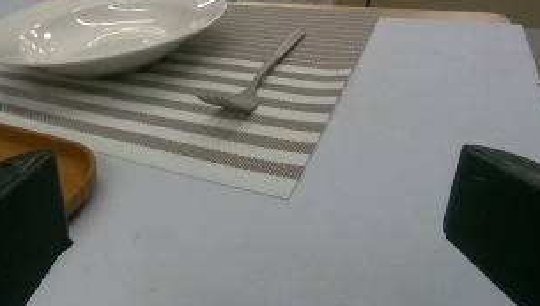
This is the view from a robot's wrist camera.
How far back from the lens is the plate seen at column 100, row 27 (meters)?
=> 0.383 metres
how far away is the surface at column 46, row 16 from the camera in this shot
(Unit: meters)
=> 0.362 metres
Which has the larger depth value, the surface at column 385, row 257 or the surface at column 114, row 147?
=> the surface at column 114, row 147
Tell me which of the surface at column 383, row 292 and the surface at column 477, row 25 is more distant from the lens.
=> the surface at column 477, row 25
What's the z-distance of the surface at column 319, row 225 from the camera (meters)?
=> 0.175 metres
depth from camera for the surface at column 216, row 62
(Unit: meters)
=> 0.327 metres
